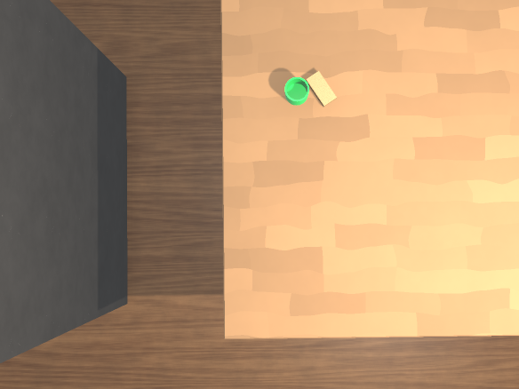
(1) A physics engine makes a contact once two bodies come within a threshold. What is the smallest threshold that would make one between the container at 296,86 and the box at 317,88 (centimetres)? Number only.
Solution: 0.6
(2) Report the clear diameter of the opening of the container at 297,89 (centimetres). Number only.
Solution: 3.6
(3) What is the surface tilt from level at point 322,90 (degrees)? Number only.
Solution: 0
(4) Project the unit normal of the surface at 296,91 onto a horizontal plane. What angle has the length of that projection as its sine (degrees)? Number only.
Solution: 0
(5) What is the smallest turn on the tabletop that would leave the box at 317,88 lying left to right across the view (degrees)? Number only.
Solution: 56
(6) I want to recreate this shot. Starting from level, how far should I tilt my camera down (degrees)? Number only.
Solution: 86
